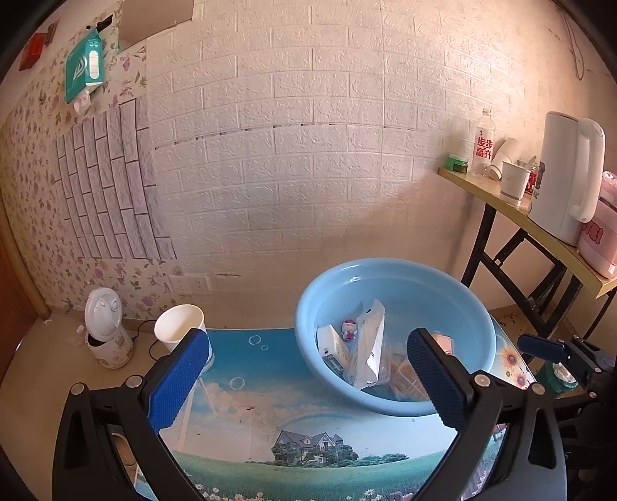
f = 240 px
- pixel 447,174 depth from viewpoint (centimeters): 57.9
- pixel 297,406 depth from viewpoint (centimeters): 25.9
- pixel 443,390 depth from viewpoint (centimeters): 6.9
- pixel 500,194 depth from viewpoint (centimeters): 37.7
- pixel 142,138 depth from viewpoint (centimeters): 53.8
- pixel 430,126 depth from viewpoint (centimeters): 54.9
